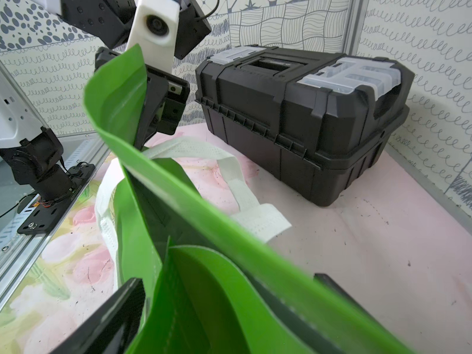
**What about the black toolbox near (297,116), within 0.1 m of the jaw tips? Reply YES or NO.**
NO

